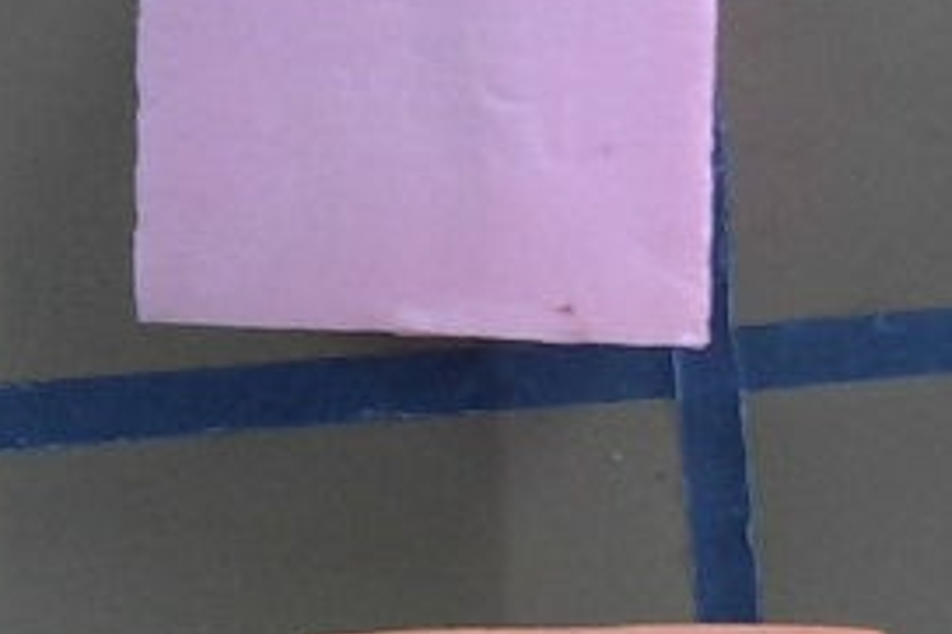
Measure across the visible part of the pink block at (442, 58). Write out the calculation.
Actual size ~ 6.2 cm
Opposite edges: (139, 52), (713, 65)
Size in the image = sqrt((713 - 139)**2 + (65 - 52)**2) = 574 px
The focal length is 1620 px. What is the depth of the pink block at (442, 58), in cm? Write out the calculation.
Depth = focal length * actual size / size in the image = 1620 * 6.2 / 574 = 17.5 cm
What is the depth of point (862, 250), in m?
0.236
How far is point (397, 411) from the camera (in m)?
0.236
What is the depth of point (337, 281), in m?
0.175
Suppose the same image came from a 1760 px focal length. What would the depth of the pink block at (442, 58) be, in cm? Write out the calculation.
Depth = focal length * actual size / size in the image = 1760 * 6.2 / 574 = 19.0 cm
